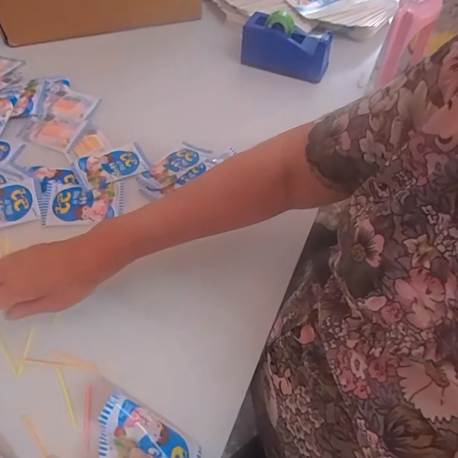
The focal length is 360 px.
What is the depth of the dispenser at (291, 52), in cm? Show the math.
Endpoints: (242, 33), (329, 57)
Physical size ≈ 15.7 cm
Size in the image = √((329 − 242)² + (57 − 33)²) = 90 px
Depth = focal length × physical size ÷ size in the image = 360 × 15.7 ÷ 90 = 62.8 cm
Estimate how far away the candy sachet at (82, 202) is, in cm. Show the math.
Endpoints: (40, 206), (123, 203)
Physical size ≈ 11.1 cm
Size in the image = √((123 − 40)² + (206 − 203)²) = 83 px
Depth = focal length × physical size ÷ size in the image = 360 × 11.1 ÷ 83 = 48.1 cm
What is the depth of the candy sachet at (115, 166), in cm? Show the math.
Endpoints: (78, 176), (145, 158)
Physical size ≈ 9.9 cm
Size in the image = √((145 − 78)² + (176 − 158)²) = 69 px
Depth = focal length × physical size ÷ size in the image = 360 × 9.9 ÷ 69 = 51.7 cm
